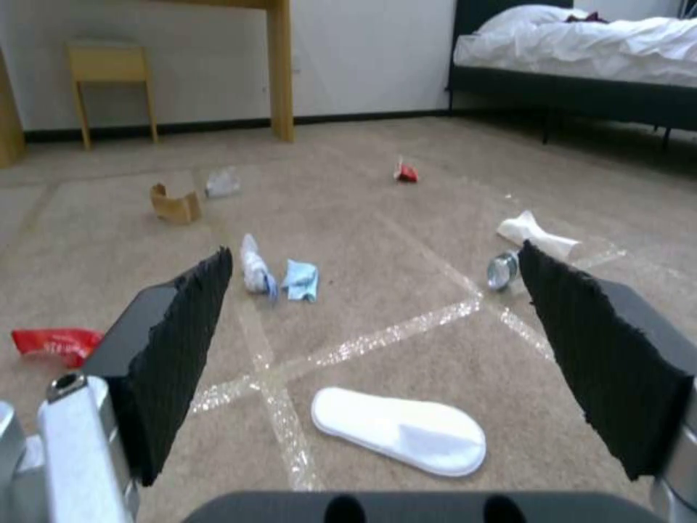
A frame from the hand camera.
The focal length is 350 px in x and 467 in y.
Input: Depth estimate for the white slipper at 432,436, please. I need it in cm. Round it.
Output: 53 centimeters
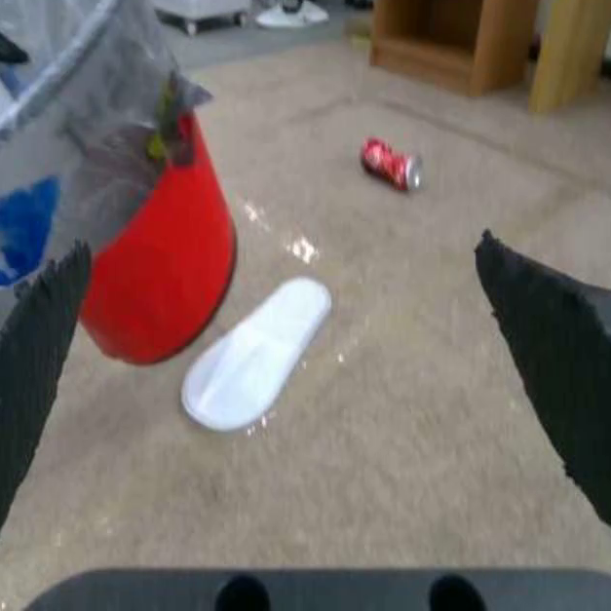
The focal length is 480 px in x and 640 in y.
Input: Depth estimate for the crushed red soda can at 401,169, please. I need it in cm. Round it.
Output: 96 centimeters
